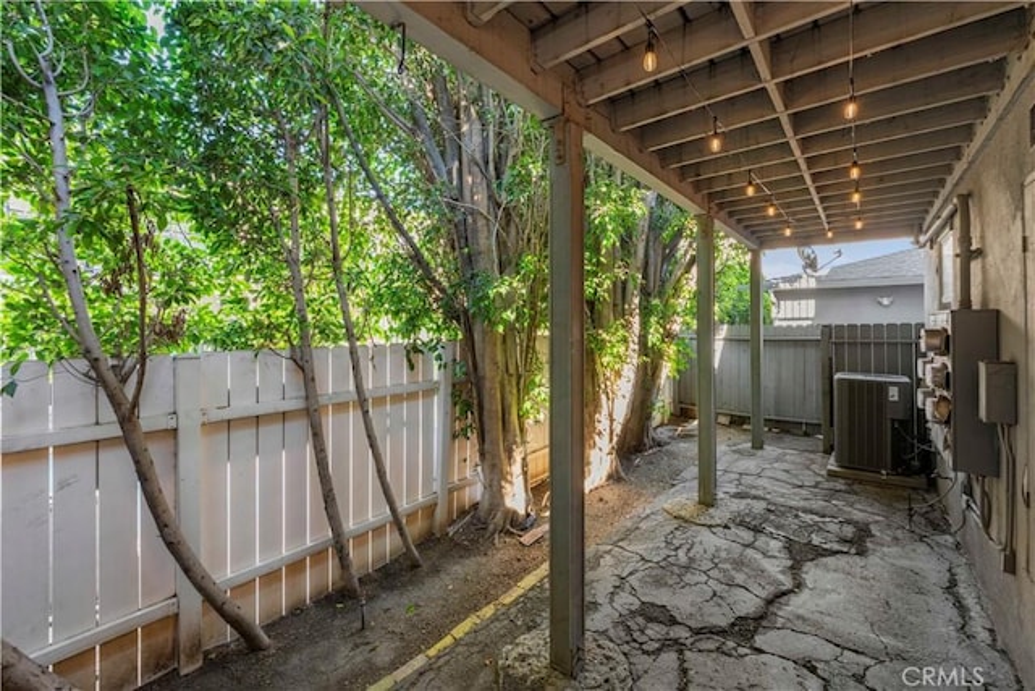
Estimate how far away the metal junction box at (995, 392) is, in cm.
216.0
